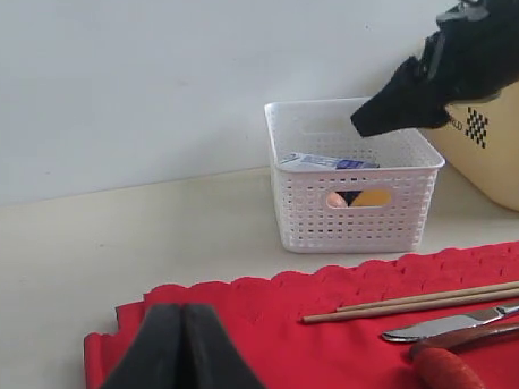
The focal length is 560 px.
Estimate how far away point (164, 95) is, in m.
0.696
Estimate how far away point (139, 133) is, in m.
0.709
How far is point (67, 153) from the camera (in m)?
0.696
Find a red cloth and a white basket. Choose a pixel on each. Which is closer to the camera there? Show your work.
Red cloth: at (347, 382), depth ≈ 38.3 cm
White basket: at (316, 127), depth ≈ 73.3 cm
Comparison: 38.3 < 73.3
Closer: red cloth
